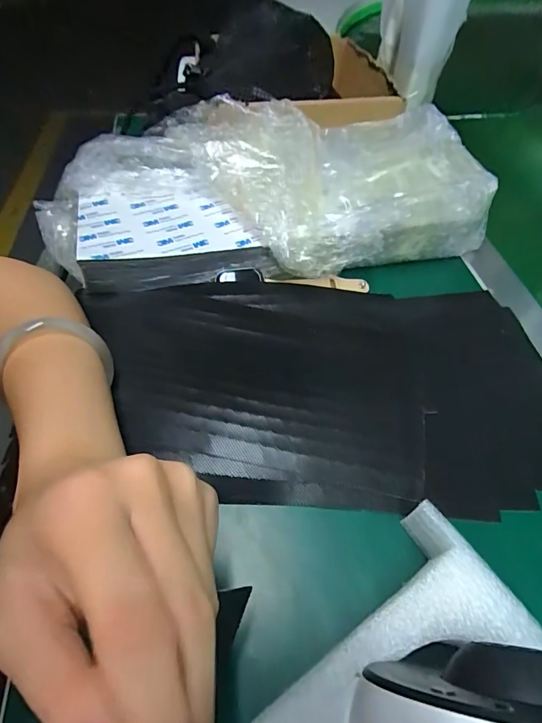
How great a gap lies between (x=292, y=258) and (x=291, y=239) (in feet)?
0.058

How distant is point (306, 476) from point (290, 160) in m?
0.252

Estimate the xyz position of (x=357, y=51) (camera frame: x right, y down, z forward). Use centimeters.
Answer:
(10.9, -38.8, 49.2)

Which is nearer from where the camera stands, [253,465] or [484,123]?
[253,465]

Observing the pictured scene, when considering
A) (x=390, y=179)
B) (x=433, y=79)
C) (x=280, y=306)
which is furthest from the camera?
(x=433, y=79)

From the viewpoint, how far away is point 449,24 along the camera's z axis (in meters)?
0.407

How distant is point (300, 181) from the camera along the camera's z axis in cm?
31.9

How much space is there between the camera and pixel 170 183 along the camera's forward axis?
1.148 ft

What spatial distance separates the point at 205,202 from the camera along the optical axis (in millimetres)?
345

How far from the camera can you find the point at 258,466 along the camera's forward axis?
235 mm

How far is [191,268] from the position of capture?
316 mm

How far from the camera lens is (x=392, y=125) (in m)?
0.380

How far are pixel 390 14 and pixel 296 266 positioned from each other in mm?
383

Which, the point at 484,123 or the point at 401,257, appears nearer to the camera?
the point at 401,257

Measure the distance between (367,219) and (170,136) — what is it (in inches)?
7.32

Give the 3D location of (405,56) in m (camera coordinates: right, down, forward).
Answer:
(0.152, -0.343, 0.442)

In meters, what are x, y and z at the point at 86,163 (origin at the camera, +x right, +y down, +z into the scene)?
(-0.163, -0.175, 0.347)

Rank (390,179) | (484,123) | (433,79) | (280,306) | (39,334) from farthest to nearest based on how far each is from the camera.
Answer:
(484,123), (433,79), (390,179), (280,306), (39,334)

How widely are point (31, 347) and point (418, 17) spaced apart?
1.606 feet

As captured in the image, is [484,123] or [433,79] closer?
[433,79]

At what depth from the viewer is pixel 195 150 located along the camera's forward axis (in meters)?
0.337

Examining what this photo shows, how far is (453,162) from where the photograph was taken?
0.335 m

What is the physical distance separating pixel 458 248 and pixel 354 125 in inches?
6.10
